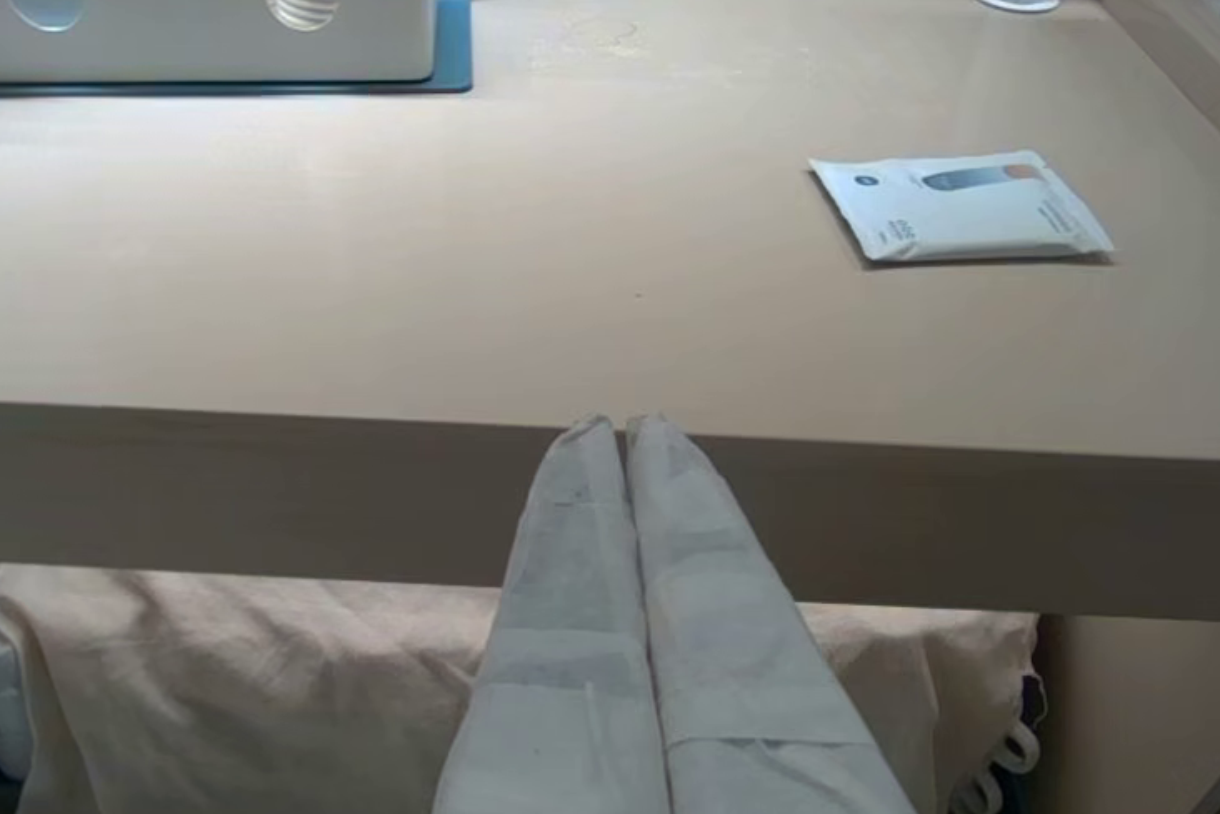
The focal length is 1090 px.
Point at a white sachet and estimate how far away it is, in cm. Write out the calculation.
Pixel: (969, 207)
Opposite edges: (843, 213), (1082, 201)
Span in the image = sqrt((1082 - 843)^2 + (213 - 201)^2) = 239 px
Real span: about 12.0 cm
Depth = focal length * real span / span in the image = 1090 * 12.0 / 239 = 54.7 cm
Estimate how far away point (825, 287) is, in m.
0.490
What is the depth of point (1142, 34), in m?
0.704
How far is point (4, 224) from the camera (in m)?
0.515
